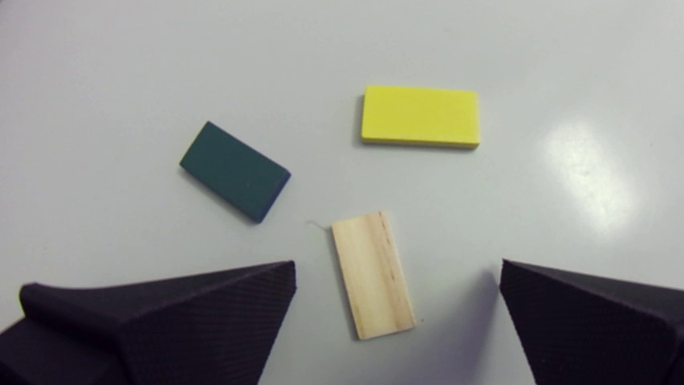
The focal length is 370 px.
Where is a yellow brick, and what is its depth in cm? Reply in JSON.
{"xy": [416, 116], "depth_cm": 12.9}
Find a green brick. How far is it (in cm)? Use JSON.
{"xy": [223, 162], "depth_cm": 12.4}
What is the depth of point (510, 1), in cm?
15.3
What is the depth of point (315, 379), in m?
0.11
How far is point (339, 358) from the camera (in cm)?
11.0
